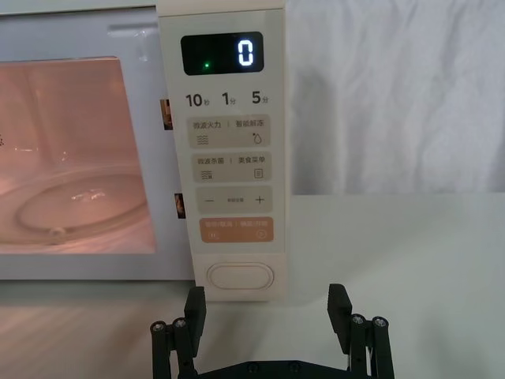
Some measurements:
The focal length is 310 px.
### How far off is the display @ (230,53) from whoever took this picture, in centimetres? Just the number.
19.9

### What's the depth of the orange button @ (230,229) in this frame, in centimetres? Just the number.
25.1

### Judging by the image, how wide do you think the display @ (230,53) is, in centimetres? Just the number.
2.4

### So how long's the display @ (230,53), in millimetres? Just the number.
52

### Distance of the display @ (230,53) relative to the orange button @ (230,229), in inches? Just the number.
5.1

